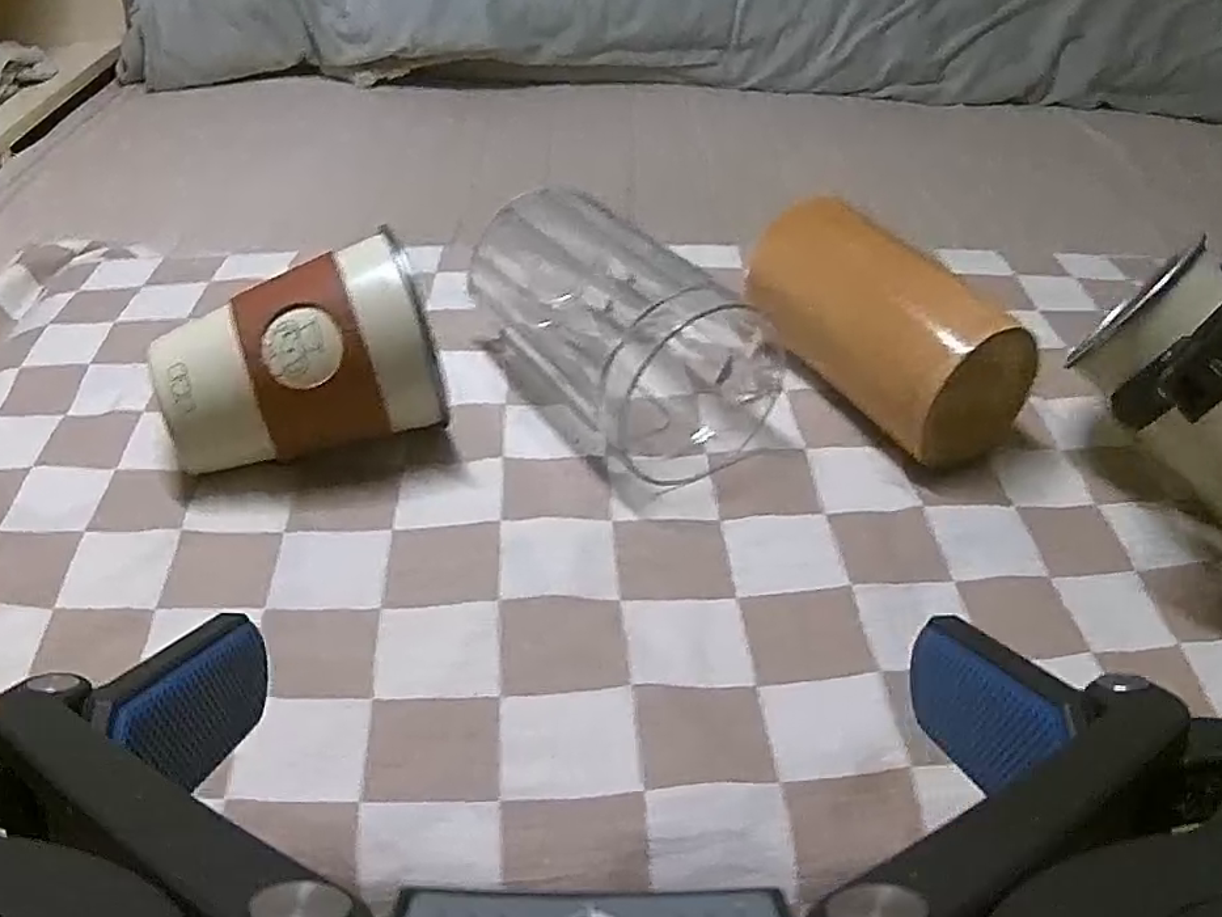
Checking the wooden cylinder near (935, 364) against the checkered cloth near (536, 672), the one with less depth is the checkered cloth.
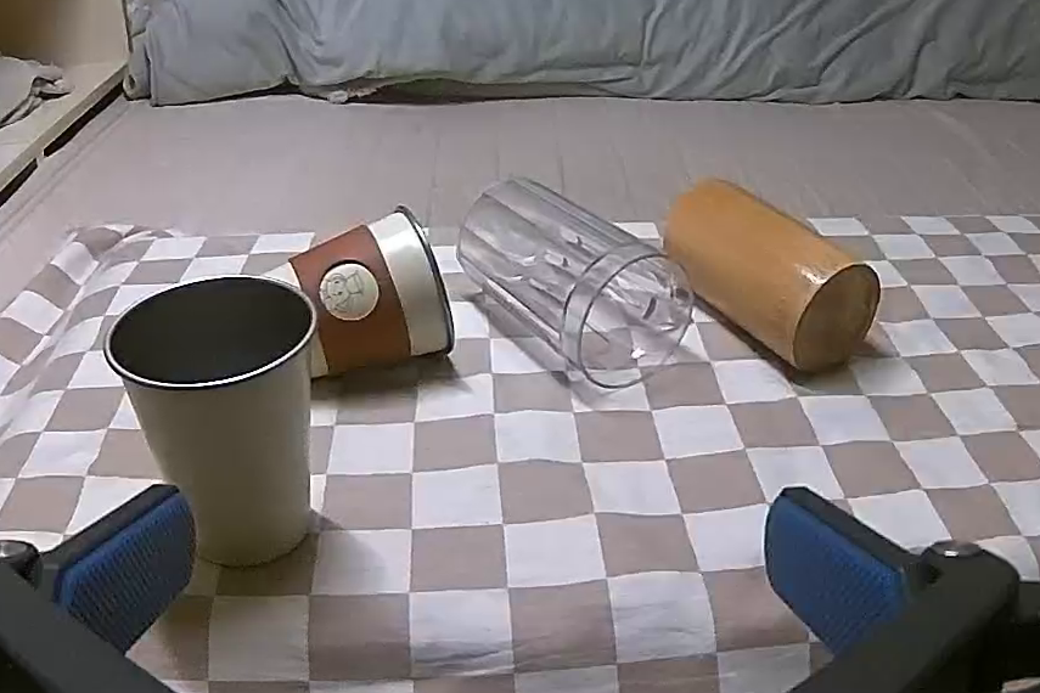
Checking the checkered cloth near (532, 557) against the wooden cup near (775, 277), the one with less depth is the checkered cloth.
